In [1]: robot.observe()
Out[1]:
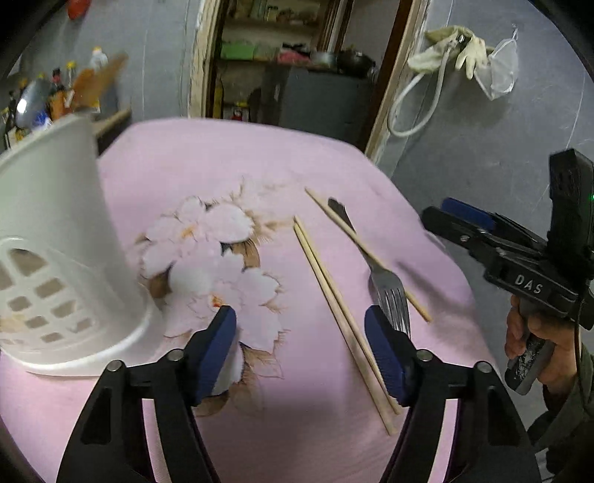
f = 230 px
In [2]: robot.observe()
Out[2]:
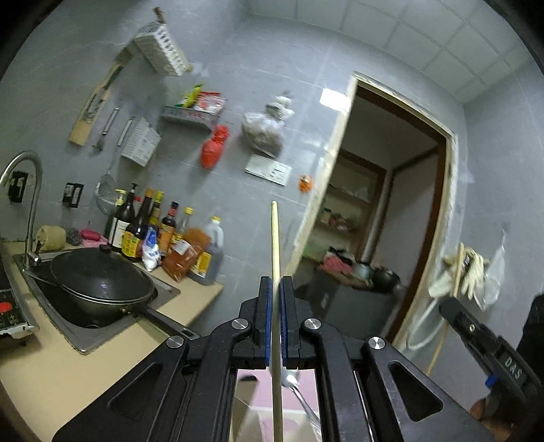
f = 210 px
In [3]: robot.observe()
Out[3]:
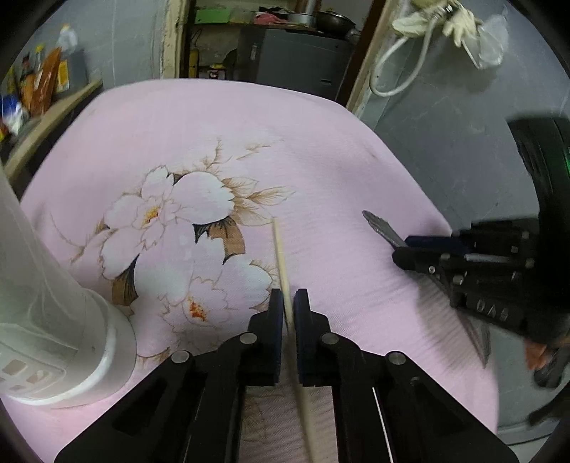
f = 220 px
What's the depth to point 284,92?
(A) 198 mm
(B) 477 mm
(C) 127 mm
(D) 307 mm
D
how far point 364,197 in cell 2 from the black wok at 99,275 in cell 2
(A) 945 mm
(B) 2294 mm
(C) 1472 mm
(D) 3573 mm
B
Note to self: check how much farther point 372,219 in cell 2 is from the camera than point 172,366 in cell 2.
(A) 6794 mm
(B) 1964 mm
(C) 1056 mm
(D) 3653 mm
B
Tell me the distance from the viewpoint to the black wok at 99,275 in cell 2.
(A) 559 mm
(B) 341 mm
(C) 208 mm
B
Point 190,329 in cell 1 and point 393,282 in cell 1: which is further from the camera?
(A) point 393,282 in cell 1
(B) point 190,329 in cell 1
A
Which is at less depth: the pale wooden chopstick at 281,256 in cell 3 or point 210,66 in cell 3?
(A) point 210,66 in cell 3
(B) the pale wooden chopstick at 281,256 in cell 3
B
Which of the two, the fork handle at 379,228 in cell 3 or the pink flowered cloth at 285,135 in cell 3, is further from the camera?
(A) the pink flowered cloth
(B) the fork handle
A
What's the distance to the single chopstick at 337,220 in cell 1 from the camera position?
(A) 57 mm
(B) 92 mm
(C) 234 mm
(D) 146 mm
C
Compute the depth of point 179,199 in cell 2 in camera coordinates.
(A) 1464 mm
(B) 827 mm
B
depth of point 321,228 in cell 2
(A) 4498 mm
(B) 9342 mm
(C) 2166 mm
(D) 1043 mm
C
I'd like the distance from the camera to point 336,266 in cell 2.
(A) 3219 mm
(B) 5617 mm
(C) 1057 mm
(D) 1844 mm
D
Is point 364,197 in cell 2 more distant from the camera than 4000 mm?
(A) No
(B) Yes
A
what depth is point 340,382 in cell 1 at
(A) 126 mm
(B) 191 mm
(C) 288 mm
A
